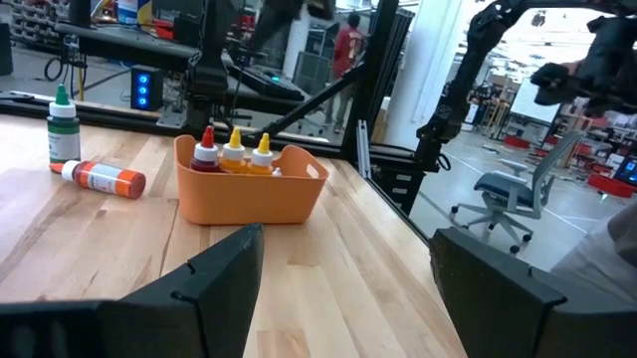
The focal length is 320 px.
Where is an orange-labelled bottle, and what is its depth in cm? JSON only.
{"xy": [99, 177], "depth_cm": 42.7}
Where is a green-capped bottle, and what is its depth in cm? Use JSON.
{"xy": [63, 123], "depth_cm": 44.5}
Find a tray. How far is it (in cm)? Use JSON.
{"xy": [249, 189], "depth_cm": 41.9}
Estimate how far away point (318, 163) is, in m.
0.50
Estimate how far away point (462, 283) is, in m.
0.09
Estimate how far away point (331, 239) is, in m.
0.47
